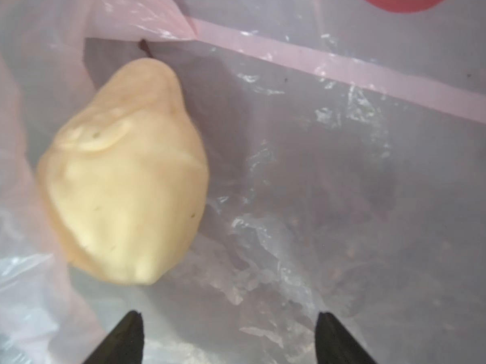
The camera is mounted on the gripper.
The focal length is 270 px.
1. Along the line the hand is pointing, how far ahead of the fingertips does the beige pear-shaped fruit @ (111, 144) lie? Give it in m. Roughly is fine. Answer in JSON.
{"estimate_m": 0.03}
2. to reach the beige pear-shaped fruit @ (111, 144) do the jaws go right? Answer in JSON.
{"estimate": false}
